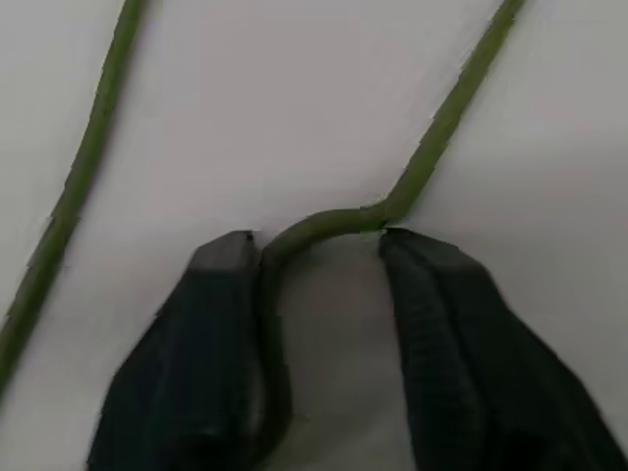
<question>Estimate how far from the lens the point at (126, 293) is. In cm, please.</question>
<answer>9.9 centimeters</answer>
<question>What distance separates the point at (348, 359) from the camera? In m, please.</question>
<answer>0.093 meters</answer>
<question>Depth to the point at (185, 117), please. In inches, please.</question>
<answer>4.2 inches</answer>
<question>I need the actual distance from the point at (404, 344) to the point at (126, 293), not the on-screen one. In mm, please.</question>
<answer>46 millimeters</answer>
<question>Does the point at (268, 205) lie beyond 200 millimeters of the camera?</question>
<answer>no</answer>
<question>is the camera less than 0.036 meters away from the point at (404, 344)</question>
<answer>no</answer>
